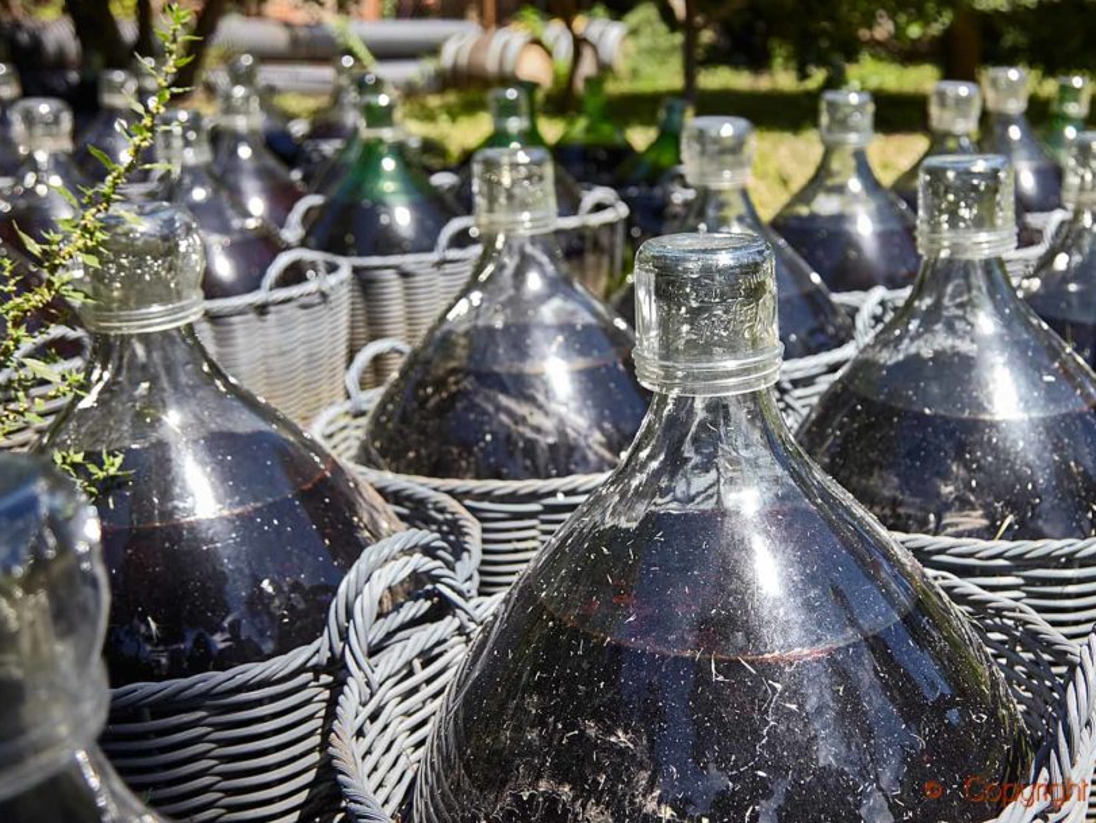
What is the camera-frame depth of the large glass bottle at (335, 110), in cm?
425.4
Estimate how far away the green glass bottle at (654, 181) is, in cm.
340.0
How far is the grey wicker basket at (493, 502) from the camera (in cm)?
149.4
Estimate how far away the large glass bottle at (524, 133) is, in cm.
306.3
